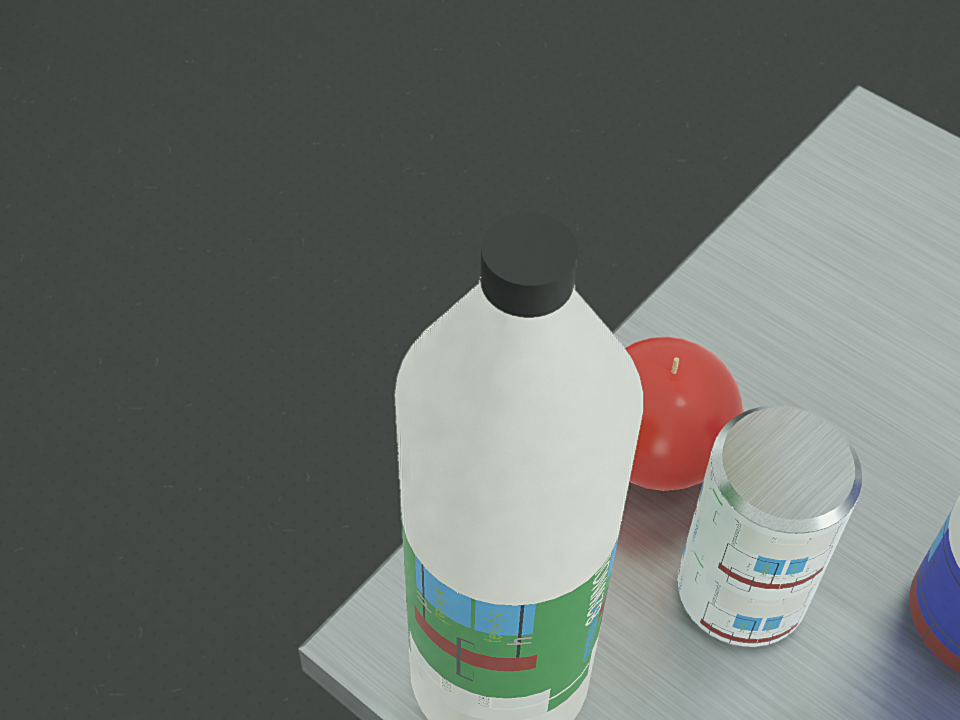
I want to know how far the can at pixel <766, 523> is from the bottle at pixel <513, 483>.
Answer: roughly 0.173 meters
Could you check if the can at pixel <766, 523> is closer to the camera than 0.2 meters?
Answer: no
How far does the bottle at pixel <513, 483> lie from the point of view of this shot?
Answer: roughly 0.466 meters
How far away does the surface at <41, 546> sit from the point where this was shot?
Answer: roughly 1.711 meters
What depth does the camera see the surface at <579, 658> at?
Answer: roughly 0.602 meters
